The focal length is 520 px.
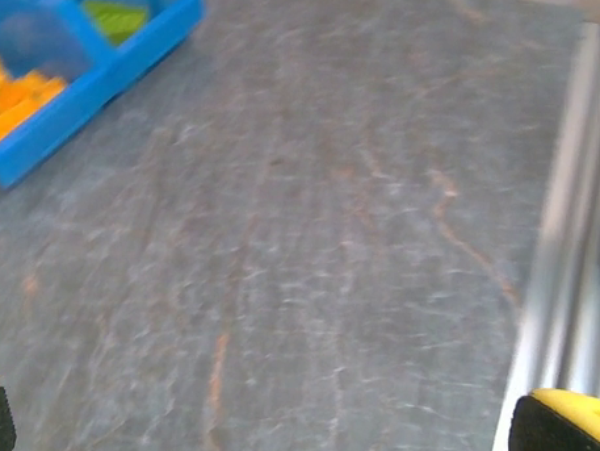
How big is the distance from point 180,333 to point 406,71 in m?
0.365

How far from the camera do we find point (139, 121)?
20.41 inches

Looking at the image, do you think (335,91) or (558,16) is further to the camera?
(558,16)

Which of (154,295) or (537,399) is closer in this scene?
(537,399)

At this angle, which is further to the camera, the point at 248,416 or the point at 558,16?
the point at 558,16

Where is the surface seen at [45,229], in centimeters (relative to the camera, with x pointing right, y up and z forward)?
(-22.4, -0.4, 43.6)

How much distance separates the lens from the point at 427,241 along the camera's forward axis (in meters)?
0.426

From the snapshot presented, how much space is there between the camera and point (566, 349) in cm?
37.5

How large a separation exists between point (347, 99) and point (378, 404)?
310mm

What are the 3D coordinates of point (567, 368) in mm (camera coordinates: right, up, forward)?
(181, -97, 365)

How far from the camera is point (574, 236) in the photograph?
433mm

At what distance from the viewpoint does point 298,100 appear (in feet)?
1.753

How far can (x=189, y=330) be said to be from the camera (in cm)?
37.8

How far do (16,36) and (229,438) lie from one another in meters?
0.467

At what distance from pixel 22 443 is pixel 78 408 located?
40 mm

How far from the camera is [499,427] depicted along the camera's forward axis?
339mm

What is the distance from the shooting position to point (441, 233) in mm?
431

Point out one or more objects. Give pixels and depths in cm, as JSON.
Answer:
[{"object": "bin", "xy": [40, 155], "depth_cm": 45.4}]
